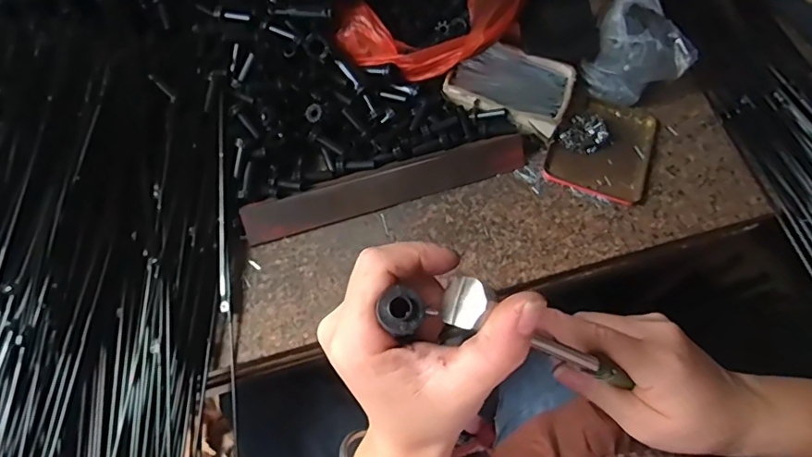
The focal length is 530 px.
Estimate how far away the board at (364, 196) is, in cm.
51.9
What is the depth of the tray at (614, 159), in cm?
55.5
